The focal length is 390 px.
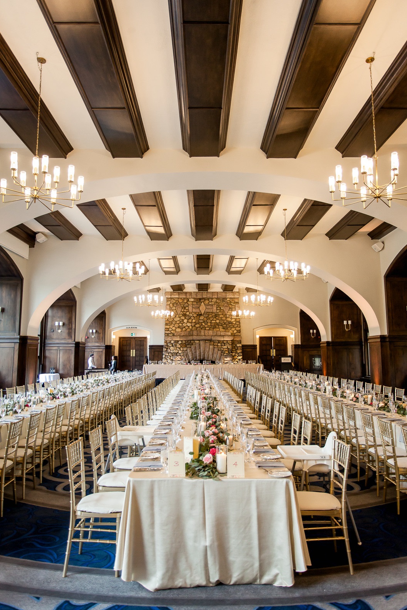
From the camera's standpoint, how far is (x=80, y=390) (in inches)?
367

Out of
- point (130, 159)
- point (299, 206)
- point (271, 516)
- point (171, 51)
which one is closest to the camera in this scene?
point (271, 516)

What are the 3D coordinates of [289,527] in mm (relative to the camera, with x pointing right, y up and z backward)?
(630, -1629, -2858)

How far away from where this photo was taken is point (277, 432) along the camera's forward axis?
22.1ft

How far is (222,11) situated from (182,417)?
15.4 ft

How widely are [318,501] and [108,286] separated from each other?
47.6 ft

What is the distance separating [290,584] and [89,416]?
5657mm

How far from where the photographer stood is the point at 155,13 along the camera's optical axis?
13.2 feet

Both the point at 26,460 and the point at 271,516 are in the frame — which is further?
the point at 26,460

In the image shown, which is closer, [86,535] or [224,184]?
[86,535]

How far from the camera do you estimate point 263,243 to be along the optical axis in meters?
12.1

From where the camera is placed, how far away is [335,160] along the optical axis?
6.78m

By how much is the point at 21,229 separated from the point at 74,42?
8.08m

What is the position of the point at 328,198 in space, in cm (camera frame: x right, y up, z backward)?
(234, 198, -729)

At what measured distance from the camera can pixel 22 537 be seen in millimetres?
3704

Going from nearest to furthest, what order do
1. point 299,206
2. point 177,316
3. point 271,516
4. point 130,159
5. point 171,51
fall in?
point 271,516, point 171,51, point 130,159, point 299,206, point 177,316

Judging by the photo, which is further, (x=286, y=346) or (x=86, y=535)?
(x=286, y=346)

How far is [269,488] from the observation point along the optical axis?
2925 millimetres

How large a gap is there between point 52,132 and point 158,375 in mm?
14015

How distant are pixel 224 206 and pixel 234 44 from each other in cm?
563

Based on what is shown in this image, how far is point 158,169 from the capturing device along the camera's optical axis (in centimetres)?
668

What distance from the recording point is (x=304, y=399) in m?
8.03

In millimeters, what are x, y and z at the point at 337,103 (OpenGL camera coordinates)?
(1893, 2847, -5513)
